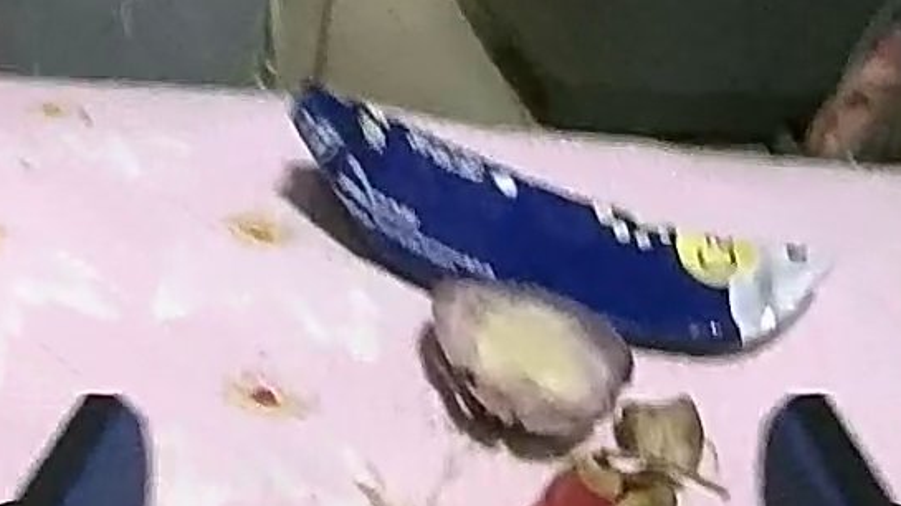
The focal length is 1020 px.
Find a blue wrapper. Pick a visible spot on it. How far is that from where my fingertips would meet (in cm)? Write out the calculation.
Where the fingertips would meet: at (444, 411), depth ≈ 13.1 cm
Blue wrapper: at (435, 205), depth ≈ 24.8 cm
Ahead = object depth - fingertip depth = 24.8 - 13.1 = 11.7 cm
Right of the fingertips ≈ -0.2 cm
Down from the fingertips ≈ -2.0 cm
Total distance = √(ahead² + right² + down²) = √(11.7² + (-0.2)² + (-2.0)²) = 11.9 cm
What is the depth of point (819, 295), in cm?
26.3
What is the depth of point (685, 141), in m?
1.316
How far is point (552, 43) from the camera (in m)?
1.227
